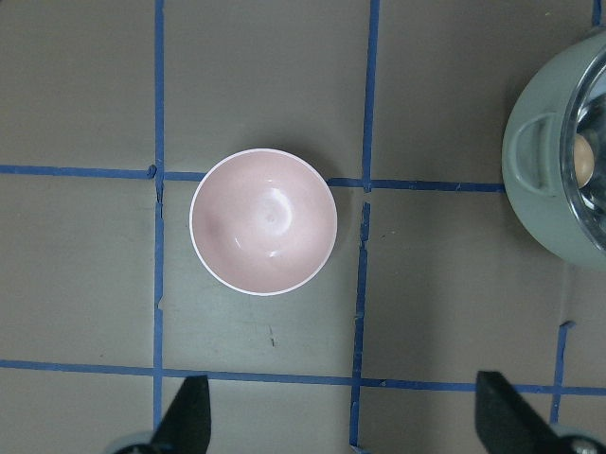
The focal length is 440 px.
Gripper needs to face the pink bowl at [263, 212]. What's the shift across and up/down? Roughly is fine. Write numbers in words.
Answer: left sixty-one millimetres; up forty millimetres
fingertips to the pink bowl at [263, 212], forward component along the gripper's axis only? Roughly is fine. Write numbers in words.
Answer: three hundred forty-eight millimetres
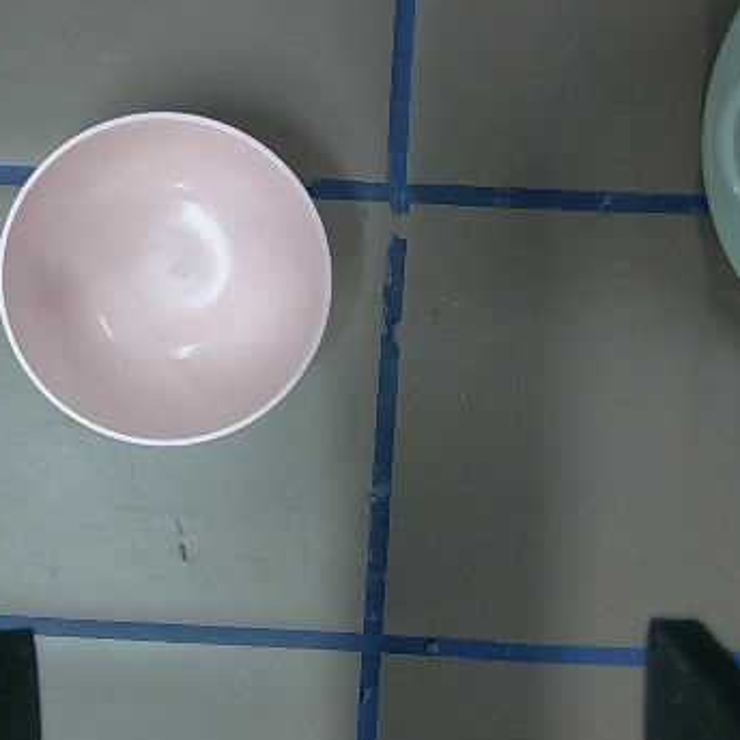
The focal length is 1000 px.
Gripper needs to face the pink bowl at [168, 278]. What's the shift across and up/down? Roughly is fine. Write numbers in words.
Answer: left fifty-eight millimetres; up twenty-eight millimetres
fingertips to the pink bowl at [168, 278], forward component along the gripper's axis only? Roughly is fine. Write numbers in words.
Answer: three hundred forty-nine millimetres
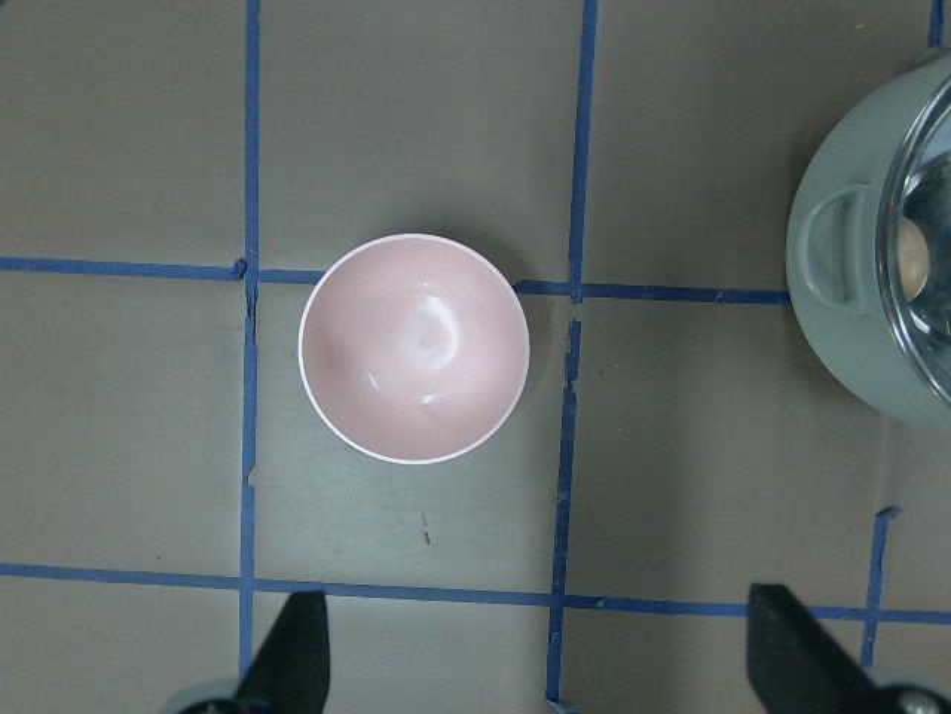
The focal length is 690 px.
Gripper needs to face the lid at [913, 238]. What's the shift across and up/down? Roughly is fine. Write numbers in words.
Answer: right two hundred fifty-eight millimetres; up one hundred four millimetres
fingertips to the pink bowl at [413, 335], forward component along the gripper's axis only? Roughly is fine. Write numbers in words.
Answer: three hundred fifty millimetres
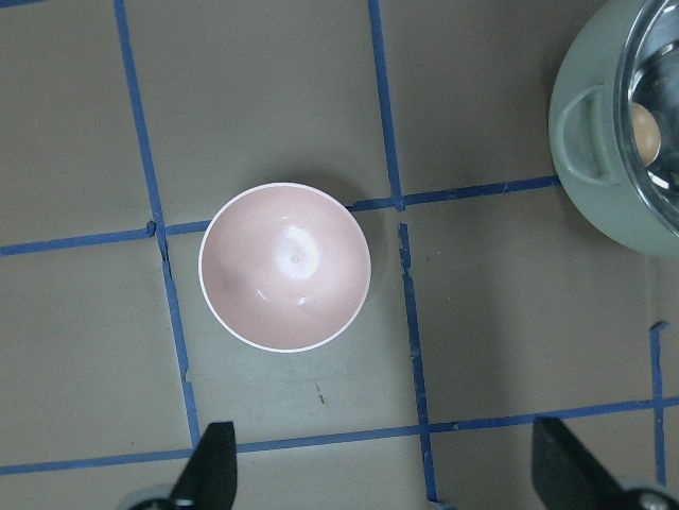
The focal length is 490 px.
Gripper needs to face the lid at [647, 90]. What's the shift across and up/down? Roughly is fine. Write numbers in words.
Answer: right two hundred fifty millimetres; up one hundred seventy-two millimetres
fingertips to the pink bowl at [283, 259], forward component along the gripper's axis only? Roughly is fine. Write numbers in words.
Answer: three hundred thirty millimetres
